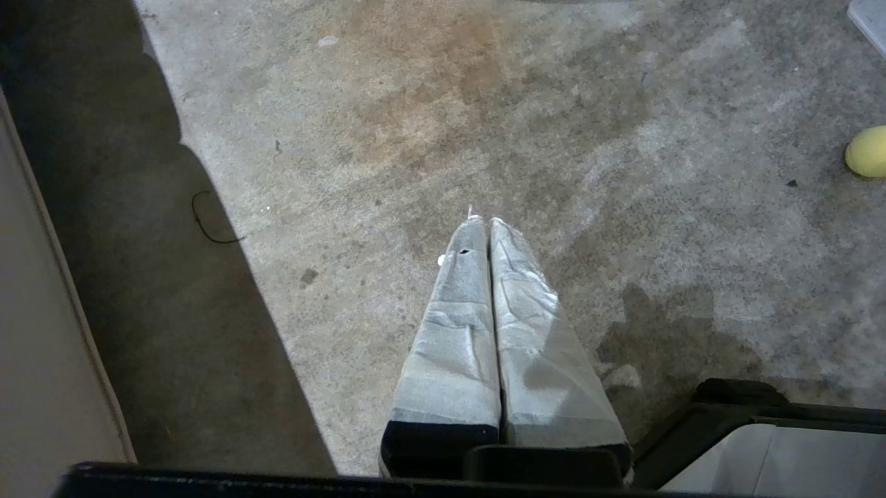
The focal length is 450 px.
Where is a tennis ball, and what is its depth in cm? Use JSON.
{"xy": [862, 154], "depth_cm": 58.1}
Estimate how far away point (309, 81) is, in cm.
65.1
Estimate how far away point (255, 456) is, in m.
0.59
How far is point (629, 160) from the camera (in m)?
0.63
